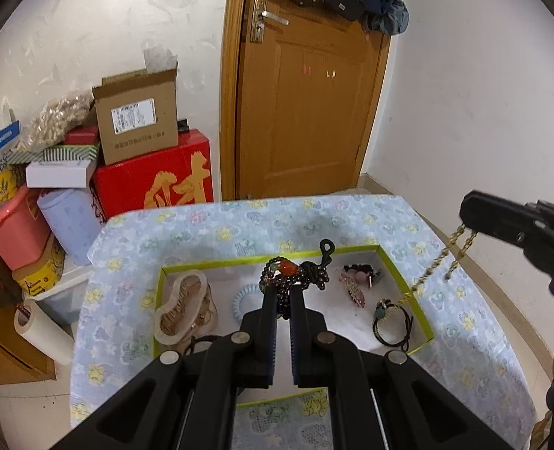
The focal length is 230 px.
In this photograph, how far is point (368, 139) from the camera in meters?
1.266

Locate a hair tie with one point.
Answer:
(392, 323)

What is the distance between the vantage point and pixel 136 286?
242 mm

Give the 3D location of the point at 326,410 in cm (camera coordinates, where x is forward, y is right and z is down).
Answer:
(15.8, 4.4, 16.9)

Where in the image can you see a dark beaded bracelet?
(285, 272)

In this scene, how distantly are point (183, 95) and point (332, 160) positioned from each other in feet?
2.786

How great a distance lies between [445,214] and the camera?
1030 mm

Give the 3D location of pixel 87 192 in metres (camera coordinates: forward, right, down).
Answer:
(0.484, -0.535, -0.096)

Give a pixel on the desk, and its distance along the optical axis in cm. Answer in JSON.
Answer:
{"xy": [195, 218], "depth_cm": 34.9}

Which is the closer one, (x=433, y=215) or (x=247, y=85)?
(x=247, y=85)

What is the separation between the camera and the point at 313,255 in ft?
0.900

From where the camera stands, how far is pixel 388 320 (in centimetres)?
23.5

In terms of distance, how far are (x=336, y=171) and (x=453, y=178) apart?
26.89 inches

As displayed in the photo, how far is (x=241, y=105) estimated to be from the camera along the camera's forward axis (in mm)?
777

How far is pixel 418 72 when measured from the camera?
88.4 centimetres

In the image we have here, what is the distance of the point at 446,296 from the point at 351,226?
0.193 m

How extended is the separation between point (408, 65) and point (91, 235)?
164.1cm

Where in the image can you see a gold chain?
(435,265)

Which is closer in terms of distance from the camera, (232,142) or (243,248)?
(243,248)

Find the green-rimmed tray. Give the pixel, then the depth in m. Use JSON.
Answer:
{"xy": [360, 261], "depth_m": 0.291}

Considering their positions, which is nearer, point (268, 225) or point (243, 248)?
point (243, 248)

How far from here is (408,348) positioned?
204 millimetres
